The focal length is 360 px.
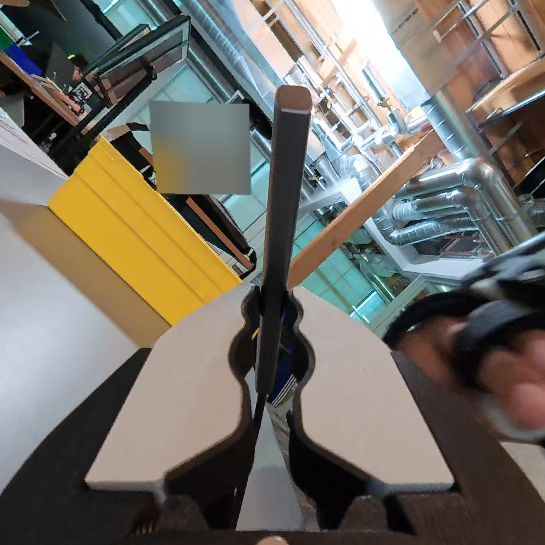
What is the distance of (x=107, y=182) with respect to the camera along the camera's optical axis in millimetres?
433

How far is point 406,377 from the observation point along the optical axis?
0.082m

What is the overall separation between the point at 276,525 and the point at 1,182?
40.6 cm

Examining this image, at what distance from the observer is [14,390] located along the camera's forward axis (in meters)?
0.160

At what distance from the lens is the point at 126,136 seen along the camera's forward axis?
3.329m

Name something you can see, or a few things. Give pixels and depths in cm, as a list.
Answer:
- yellow bin (145, 236): 44.1 cm
- thin dark slab (283, 216): 10.8 cm

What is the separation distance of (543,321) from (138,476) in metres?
0.153

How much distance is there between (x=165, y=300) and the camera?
451 millimetres

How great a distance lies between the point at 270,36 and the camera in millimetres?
4732

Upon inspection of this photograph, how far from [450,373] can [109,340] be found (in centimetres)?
24.1

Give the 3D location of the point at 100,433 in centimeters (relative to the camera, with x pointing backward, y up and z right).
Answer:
(-6.9, -3.3, -3.4)

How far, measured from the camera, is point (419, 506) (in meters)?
0.055

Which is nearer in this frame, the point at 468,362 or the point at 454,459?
the point at 454,459

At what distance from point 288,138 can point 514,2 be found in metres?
3.451

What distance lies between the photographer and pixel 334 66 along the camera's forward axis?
4314 millimetres

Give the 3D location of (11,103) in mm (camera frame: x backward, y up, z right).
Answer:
(-2800, 1171, -1858)
